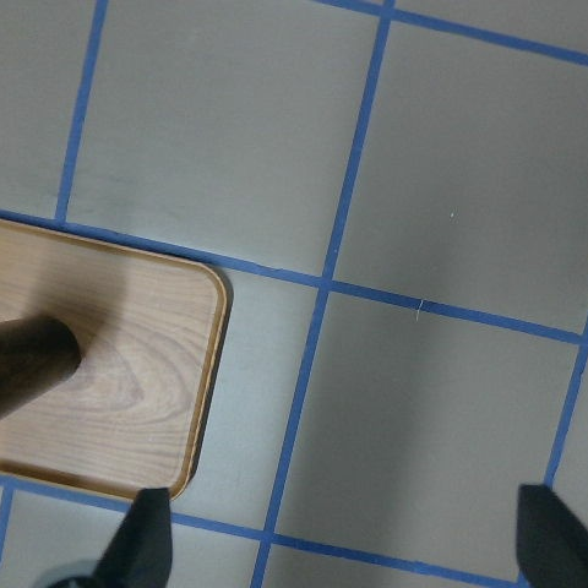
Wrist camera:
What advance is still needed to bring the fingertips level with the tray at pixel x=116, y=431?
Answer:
34.6 cm
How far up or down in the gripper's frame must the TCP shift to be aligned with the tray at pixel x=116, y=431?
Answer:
down by 10.3 cm
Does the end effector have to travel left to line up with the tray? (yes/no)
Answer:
yes
